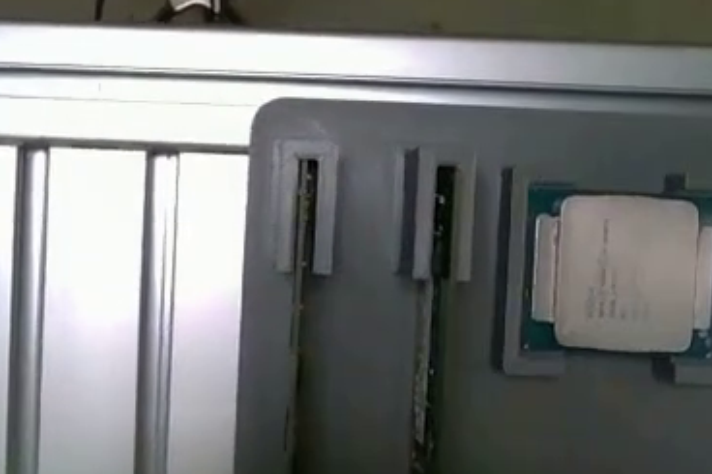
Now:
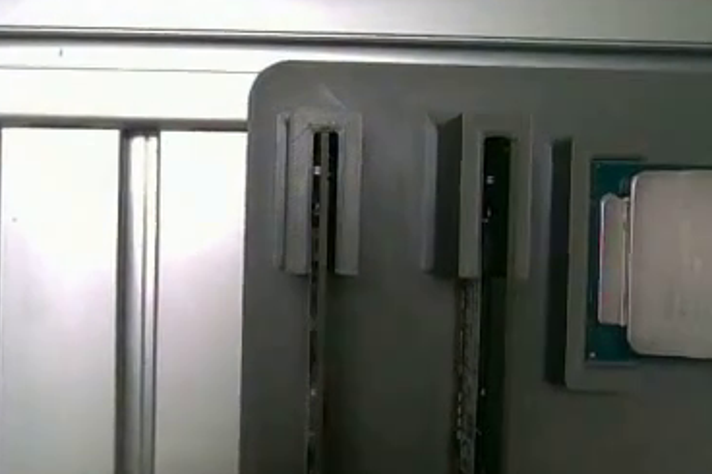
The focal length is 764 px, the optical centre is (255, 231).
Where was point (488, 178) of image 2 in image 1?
[440, 199]
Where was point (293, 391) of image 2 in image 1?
[281, 369]
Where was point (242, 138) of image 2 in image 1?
[245, 160]
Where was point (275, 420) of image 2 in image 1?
[266, 392]
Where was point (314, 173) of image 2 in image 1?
[297, 192]
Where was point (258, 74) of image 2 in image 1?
[258, 108]
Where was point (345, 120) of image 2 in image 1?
[324, 150]
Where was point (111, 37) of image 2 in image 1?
[139, 75]
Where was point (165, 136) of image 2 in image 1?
[183, 157]
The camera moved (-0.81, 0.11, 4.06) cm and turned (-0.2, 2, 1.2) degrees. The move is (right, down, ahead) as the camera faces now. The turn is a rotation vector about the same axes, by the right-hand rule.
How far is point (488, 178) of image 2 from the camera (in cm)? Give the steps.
Match in image 1: (440, 199)
Lens distortion: small
Corrected for the turn = (440, 199) rotated by (0.2, -2, -1.2) degrees = (411, 193)
Disparity in x = 411 − 488 = -77 px
Pixels from centre = 411 − 255 = 156 px
Depth = (focal length × move right − pixels from centre × move ahead) ÷ disparity = (764 × (-0.81) − 156 × 4.06) ÷ (-77) = (-618.84 − 633.36) ÷ (-77) = -1252.2 ÷ (-77) = 16.3 cm
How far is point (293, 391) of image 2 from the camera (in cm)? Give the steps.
Match in image 1: (281, 369)
Lens distortion: small
Corrected for the turn = (281, 369) rotated by (0.2, -2, -1.2) degrees = (257, 366)
Disparity in x = 257 − 293 = -36 px
Pixels from centre = 257 − 255 = 2 px
Depth = (focal length × move right − pixels from centre × move ahead) ÷ disparity = (764 × (-0.81) − 2 × 4.06) ÷ (-36) = (-618.84 − 8.12) ÷ (-36) = -626.96 ÷ (-36) = 17.4 cm
